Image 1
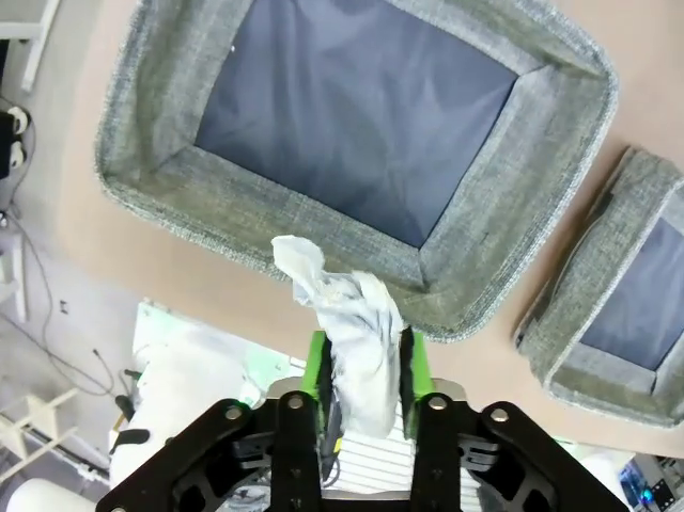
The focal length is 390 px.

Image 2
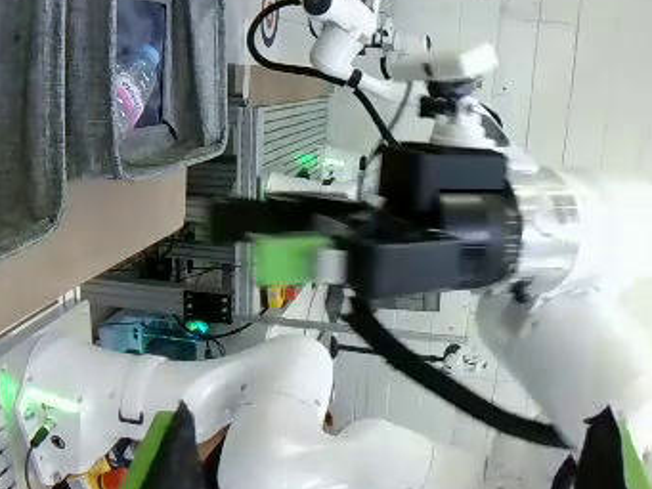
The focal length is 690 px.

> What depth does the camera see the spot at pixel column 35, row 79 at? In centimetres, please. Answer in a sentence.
Measured from the camera, the spot at pixel column 35, row 79 is 51.9 centimeters away.
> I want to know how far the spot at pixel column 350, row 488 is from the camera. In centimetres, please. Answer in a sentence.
The camera's distance to the spot at pixel column 350, row 488 comes out to 76.4 centimeters.
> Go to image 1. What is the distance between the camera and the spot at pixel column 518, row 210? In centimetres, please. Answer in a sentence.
By my estimate, the spot at pixel column 518, row 210 is 25.5 centimeters from the camera.
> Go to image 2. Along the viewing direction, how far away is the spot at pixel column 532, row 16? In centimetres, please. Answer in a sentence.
The spot at pixel column 532, row 16 is at a depth of 309.8 centimeters.
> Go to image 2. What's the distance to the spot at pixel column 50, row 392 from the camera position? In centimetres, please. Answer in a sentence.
The image puts the spot at pixel column 50, row 392 at a depth of 83.4 centimeters.
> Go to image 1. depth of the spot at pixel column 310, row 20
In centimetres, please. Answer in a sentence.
From the lens, the spot at pixel column 310, row 20 is about 24.4 centimeters away.
